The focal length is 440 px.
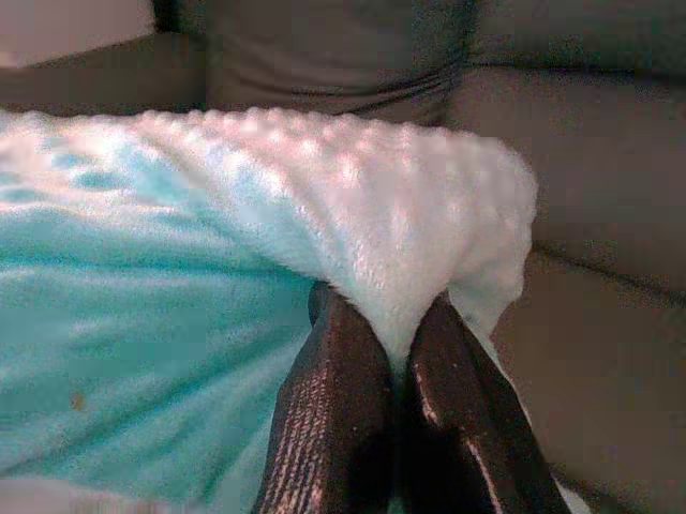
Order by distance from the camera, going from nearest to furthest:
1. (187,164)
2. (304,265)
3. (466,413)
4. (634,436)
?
1. (466,413)
2. (304,265)
3. (187,164)
4. (634,436)

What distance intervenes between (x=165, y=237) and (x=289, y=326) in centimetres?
3.6

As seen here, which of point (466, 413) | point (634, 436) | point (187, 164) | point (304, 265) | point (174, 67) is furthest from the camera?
point (174, 67)

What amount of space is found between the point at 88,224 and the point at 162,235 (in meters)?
0.018

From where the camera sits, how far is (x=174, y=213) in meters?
0.104

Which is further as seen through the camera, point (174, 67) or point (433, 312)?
point (174, 67)

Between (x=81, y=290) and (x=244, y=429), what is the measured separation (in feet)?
0.160

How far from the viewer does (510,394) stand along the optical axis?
0.218 ft

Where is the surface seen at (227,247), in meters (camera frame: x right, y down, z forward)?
(-0.027, -0.001, 0.100)

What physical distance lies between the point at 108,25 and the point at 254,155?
1007mm

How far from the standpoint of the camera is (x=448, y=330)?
2.77 inches

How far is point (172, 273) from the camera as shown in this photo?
0.332 feet

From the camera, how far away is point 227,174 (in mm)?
107

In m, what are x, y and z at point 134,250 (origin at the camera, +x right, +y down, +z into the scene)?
(-0.050, -0.001, 0.101)

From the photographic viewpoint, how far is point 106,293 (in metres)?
0.098

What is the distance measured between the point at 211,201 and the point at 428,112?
0.674 meters

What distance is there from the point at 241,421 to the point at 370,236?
5.2cm

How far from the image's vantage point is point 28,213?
0.332ft

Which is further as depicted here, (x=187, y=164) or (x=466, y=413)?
(x=187, y=164)

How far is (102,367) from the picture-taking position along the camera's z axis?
0.095m

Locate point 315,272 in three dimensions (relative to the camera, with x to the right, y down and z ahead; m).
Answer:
(-0.006, 0.004, 0.086)

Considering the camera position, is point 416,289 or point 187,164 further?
point 187,164

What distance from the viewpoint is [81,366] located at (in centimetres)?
9.4
